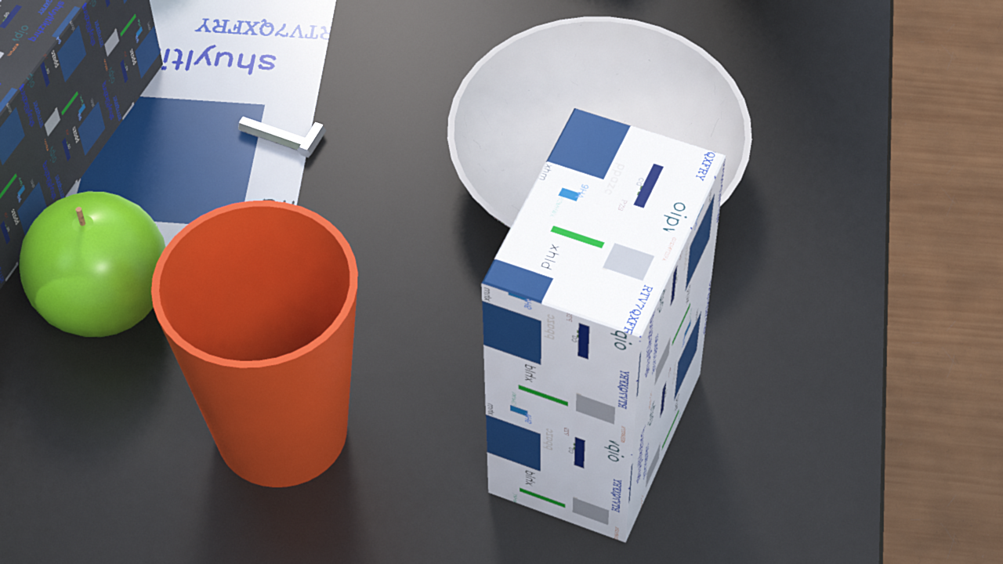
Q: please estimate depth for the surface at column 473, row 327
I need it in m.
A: Somewhere near 0.948 m.
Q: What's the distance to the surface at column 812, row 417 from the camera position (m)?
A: 0.919 m, roughly.
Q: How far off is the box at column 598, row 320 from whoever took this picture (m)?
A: Depth: 0.762 m.
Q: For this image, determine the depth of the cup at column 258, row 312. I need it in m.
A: The cup at column 258, row 312 sits about 0.896 m away.
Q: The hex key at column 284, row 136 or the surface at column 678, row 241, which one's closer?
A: Pretty sure it's the surface at column 678, row 241.
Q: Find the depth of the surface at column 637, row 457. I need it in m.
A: I'd say 0.840 m.
